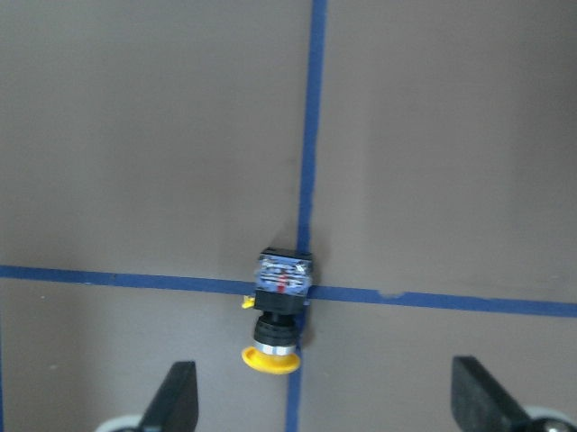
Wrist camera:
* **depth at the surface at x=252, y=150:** 282 millimeters.
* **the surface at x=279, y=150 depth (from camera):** 280 millimeters.
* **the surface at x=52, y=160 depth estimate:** 299 millimeters.
